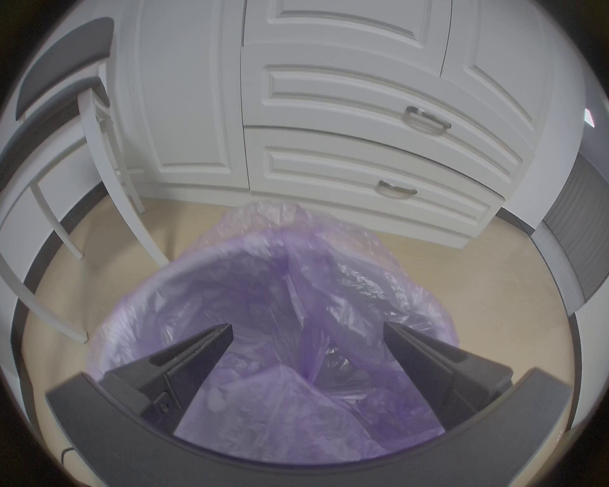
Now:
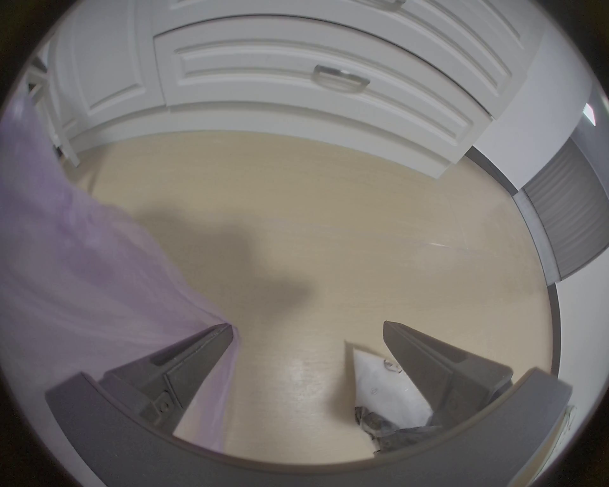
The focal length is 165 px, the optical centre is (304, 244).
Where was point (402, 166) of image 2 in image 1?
[434, 244]
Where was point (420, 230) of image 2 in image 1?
[449, 301]
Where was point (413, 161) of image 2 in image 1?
[442, 239]
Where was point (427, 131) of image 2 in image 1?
[454, 219]
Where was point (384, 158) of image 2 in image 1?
[420, 239]
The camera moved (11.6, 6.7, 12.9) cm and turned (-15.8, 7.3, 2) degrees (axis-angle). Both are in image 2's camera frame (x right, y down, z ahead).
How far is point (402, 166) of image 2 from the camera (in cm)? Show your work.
Match in image 1: (434, 244)
Lens distortion: too large to triangulate
Depth by eye ≈ 40.6 cm
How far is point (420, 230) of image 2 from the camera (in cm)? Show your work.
Match in image 1: (449, 301)
Lens distortion: too large to triangulate
Depth by eye ≈ 30.2 cm
